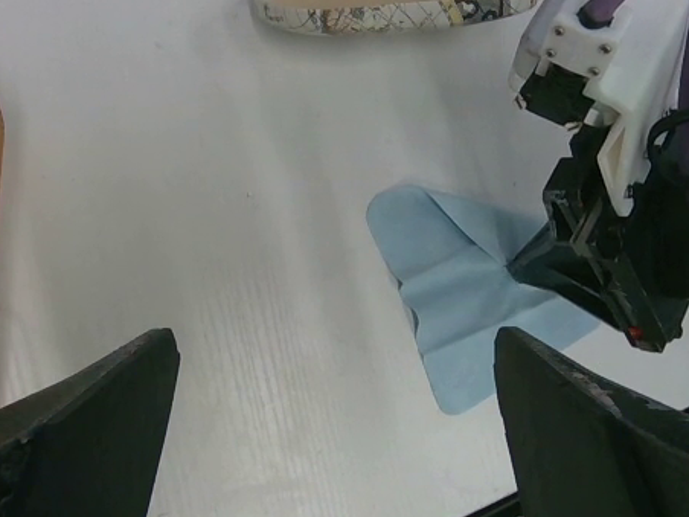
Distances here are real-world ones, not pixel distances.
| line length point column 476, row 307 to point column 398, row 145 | 10 centimeters |
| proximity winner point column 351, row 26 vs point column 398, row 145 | point column 351, row 26 |
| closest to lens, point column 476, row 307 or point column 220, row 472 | point column 220, row 472 |
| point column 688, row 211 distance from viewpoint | 22 centimeters |
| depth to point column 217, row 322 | 28 centimeters |
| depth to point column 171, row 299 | 27 centimeters |
